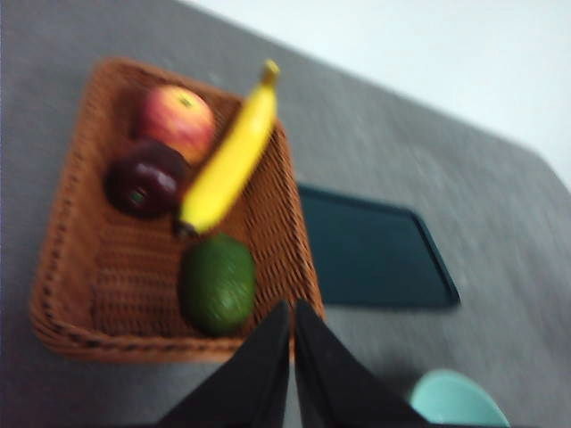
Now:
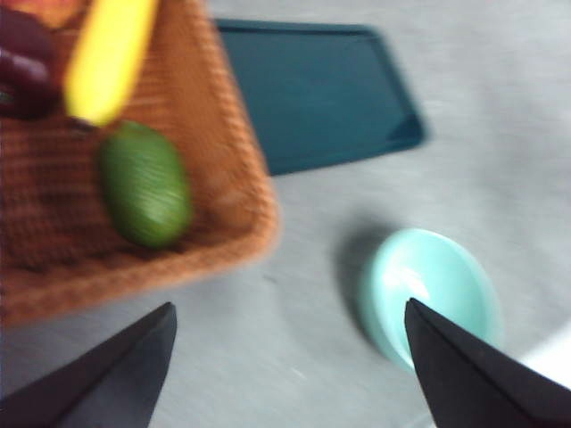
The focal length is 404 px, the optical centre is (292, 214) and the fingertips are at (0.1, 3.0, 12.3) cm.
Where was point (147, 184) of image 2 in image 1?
[228, 275]
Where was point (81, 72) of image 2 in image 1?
[199, 190]
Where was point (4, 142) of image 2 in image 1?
[121, 233]
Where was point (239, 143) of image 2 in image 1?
[299, 261]
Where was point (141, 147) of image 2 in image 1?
[229, 248]
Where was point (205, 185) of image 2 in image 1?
[262, 295]
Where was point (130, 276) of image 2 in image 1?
[185, 347]
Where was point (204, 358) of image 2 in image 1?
out of view
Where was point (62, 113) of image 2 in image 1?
[173, 219]
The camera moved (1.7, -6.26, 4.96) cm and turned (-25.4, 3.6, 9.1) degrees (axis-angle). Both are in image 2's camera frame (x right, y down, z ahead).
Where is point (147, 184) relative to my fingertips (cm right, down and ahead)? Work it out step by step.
Match in image 1: (228, 275)
Lens distortion: small
With the camera's turn undone = (228, 275) rotated by (25.4, -3.6, -9.1) degrees = (195, 104)
Parallax in y = 104 - 184 = -80 px
Pixels from centre = 104 - 214 = -110 px
Depth = (focal length × move down - pixels from centre × move ahead) / parallax = (404 × (-6.26) - (-110) × 4.96) / (-80) = (-2529.04 - (-545.6)) / (-80) = -1983.44 / (-80) = 24.8 cm
Right of the camera = (x - centre x) × depth / focal length = (147 - 292) × 24.8 / 404 = -8.9 cm
Down from the camera = (y - centre y) × depth / focal length = (184 - 214) × 24.8 / 404 = -1.8 cm
From the fingertips = (right, down, depth) - fingertips = (-8.9, -1.8, 24.8) - (0.1, 3.0, 12.3) = (-9.0, -4.8, 12.5) cm
Between the fingers? no
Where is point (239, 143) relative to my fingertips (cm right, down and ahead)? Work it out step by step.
Match in image 1: (299, 261)
Lens distortion: small
With the camera's turn undone = (299, 261) rotated by (25.4, -3.6, -9.1) degrees = (266, 78)
Parallax in y = 78 - 143 = -65 px
Pixels from centre = 78 - 214 = -136 px
Depth = (focal length × move down - pixels from centre × move ahead) / parallax = (404 × (-6.26) - (-136) × 4.96) / (-65) = (-2529.04 - (-674.56)) / (-65) = -1854.48 / (-65) = 28.5 cm
Right of the camera = (x - centre x) × depth / focal length = (239 - 292) × 28.5 / 404 = -3.7 cm
Down from the camera = (y - centre y) × depth / focal length = (143 - 214) × 28.5 / 404 = -5.0 cm
From the fingertips = (right, down, depth) - fingertips = (-3.7, -5.0, 28.5) - (0.1, 3.0, 12.3) = (-3.8, -8.0, 16.2) cm
Between the fingers? no
